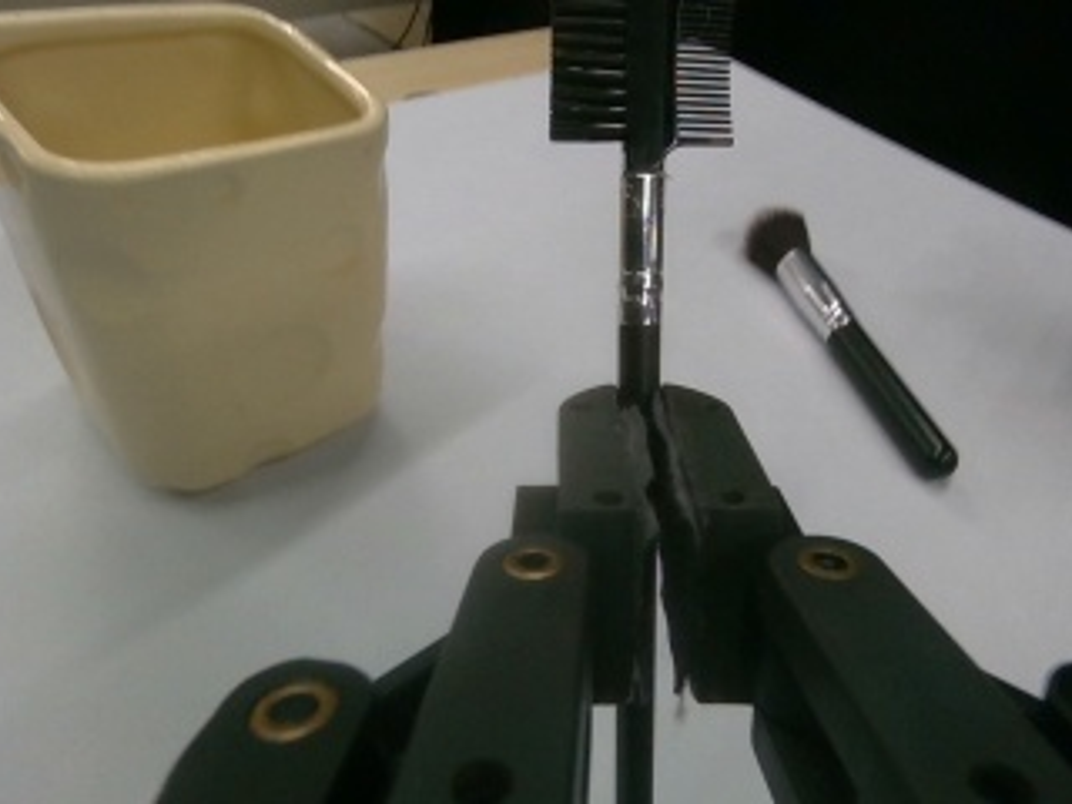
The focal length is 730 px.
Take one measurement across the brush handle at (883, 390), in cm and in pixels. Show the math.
True span ~ 7.8 cm
Edge pixels: (837, 328), (945, 473)
Span in pixels = sqrt((945 - 837)**2 + (473 - 328)**2) = 181 px
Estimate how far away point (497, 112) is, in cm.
43.8
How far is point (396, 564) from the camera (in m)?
0.215
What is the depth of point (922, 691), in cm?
5.4
